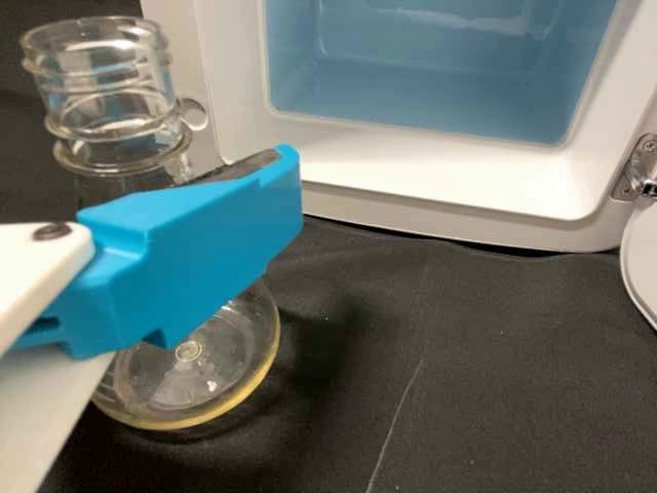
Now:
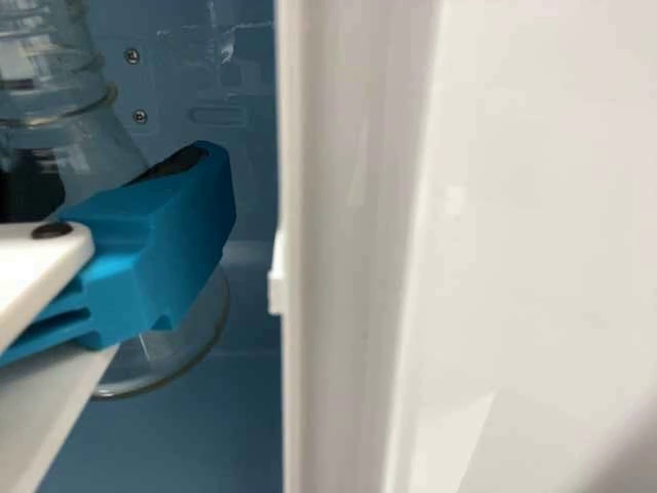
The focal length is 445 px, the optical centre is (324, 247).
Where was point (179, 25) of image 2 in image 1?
out of view
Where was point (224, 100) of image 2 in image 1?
out of view
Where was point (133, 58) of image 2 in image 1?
out of view
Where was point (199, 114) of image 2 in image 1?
out of view
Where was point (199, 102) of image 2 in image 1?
out of view
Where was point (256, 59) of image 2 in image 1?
out of view
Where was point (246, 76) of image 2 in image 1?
out of view
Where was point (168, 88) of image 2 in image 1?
out of view
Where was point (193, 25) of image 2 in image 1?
out of view
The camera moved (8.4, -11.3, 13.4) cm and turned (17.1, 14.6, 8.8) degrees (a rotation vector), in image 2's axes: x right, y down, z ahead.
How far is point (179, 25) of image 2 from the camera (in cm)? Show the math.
Match in image 1: out of view, so can't triangulate
Depth ≈ 22.6 cm
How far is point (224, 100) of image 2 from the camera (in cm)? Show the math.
Match in image 1: out of view, so can't triangulate
Depth ≈ 24.1 cm
